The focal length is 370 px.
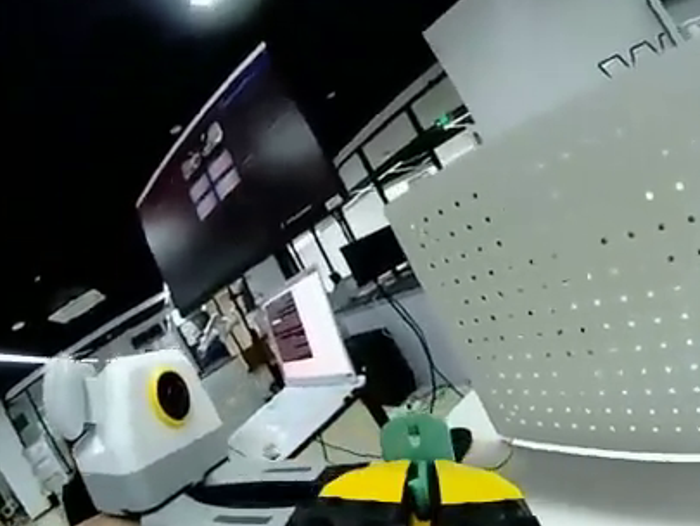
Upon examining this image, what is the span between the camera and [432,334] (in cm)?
230.9

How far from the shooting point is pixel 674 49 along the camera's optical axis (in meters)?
0.133

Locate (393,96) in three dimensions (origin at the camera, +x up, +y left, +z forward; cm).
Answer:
(192.1, -42.8, 387.2)

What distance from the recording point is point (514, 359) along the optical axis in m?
0.369

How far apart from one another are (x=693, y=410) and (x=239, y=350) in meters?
4.696

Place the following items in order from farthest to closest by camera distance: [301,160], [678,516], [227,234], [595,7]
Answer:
[595,7] > [227,234] > [301,160] > [678,516]

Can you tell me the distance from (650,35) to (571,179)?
2.570 meters

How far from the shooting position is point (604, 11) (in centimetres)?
160.8

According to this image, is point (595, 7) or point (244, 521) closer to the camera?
point (244, 521)

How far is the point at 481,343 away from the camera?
40.4 cm

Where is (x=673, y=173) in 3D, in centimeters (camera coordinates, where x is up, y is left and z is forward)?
(6.8, -21.5, 17.2)

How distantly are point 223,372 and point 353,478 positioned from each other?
14.475 feet

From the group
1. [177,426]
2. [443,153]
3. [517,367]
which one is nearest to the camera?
[177,426]

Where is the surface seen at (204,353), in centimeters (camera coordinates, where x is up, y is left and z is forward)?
(-112.8, 193.1, 440.9)

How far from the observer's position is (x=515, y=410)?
400 mm

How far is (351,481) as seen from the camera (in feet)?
0.277

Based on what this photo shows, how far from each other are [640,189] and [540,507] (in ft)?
1.127

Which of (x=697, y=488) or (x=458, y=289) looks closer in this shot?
(x=697, y=488)

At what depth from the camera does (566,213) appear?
0.259m

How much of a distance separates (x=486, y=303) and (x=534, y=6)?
277.0 centimetres

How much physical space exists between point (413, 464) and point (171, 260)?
2.914 ft

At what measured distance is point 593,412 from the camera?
30.0 cm

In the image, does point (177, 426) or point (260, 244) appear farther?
point (260, 244)
